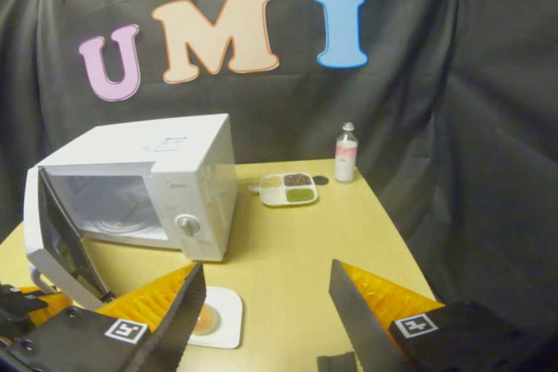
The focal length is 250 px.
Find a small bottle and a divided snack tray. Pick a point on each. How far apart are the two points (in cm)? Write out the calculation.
Small bottle: at (347, 144), depth: about 61.4 cm
Divided snack tray: at (289, 188), depth: about 66.4 cm
Difference in the image plane: about 20.0 cm
Depth difference = 66.4 - 61.4 = 5.0 cm
Straight-line distance = sqrt(difference in the image plane^2 + depth difference^2) = sqrt(20.0^2 + 5.0^2) = 20.6 cm
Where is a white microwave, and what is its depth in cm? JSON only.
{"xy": [135, 186], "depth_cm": 64.7}
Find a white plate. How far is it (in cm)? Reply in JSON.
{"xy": [223, 299], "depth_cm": 36.2}
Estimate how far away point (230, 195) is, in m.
0.58
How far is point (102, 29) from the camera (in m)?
0.58
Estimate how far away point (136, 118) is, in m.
0.75
